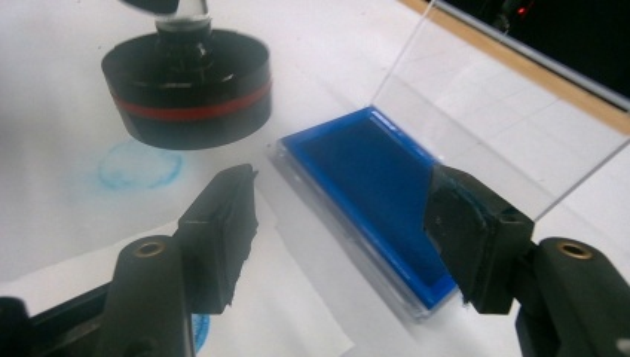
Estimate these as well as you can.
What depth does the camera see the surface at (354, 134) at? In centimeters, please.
22.9
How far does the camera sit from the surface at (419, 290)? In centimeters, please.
15.7
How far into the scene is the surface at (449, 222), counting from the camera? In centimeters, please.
8.6
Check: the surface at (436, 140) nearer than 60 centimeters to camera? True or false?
true
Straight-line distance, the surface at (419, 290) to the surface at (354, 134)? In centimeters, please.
11.4
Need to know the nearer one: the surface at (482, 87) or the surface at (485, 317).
surface at (485, 317)
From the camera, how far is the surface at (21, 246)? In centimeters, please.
16.0
